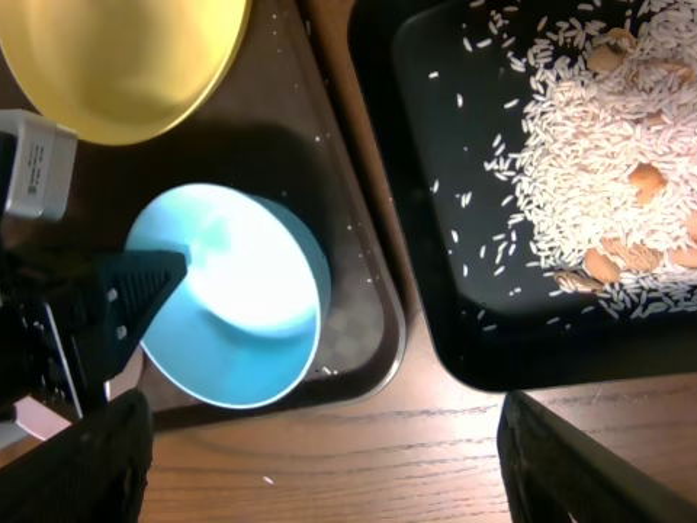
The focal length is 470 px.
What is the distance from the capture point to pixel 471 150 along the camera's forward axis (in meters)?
0.232

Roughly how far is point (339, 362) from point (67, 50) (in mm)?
260

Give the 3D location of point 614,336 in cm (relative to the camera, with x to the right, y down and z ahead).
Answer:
(12.3, 3.5, 22.6)

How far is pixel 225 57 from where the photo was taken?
24.3 cm

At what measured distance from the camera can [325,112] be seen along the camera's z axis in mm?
246

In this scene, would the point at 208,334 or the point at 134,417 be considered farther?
the point at 208,334

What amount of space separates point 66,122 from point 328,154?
0.172m

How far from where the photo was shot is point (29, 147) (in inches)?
7.12

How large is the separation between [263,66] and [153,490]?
1.044 feet

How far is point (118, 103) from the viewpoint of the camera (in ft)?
0.933

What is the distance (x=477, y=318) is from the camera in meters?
0.247

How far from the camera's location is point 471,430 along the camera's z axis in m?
0.263

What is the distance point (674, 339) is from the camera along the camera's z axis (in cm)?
21.3

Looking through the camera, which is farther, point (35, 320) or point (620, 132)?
point (620, 132)

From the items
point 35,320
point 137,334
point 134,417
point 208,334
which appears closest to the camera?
point 134,417

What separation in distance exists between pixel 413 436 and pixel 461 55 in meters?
0.205

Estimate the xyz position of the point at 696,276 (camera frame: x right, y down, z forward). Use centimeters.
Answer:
(15.1, 0.7, 21.3)
